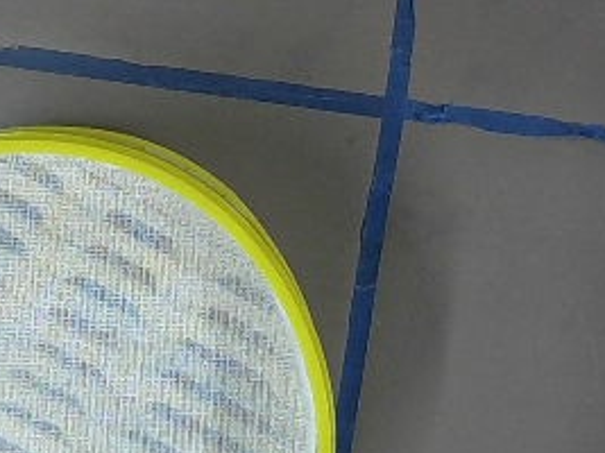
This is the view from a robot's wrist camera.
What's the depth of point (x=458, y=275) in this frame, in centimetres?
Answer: 50.1 centimetres
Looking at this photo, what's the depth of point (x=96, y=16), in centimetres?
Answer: 47.2 centimetres
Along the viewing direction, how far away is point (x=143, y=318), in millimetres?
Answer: 402 millimetres
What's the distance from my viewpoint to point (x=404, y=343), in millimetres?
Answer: 502 millimetres
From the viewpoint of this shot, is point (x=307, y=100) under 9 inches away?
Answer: No
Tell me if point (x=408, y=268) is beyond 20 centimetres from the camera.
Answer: Yes
